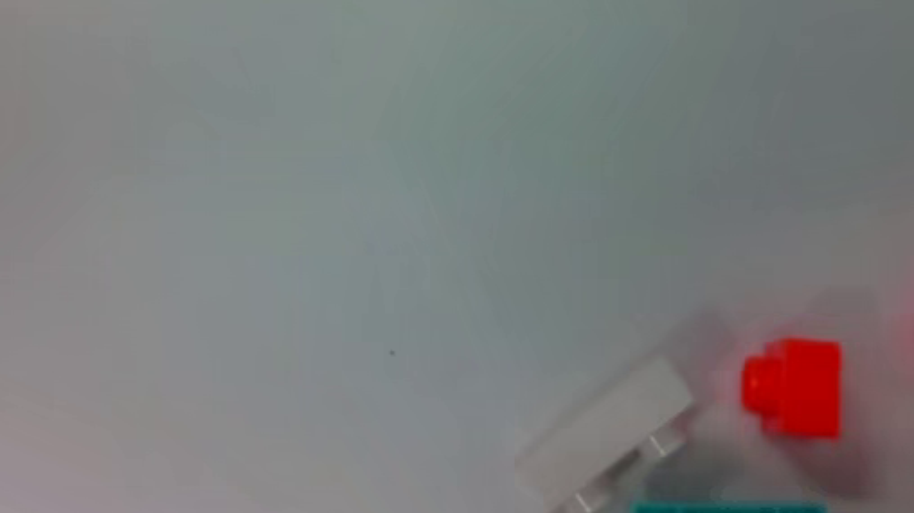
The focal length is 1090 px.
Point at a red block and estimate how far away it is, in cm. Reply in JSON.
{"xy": [790, 382], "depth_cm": 18.5}
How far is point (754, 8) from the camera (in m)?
0.215
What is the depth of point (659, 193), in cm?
20.6
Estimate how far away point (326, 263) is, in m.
0.205
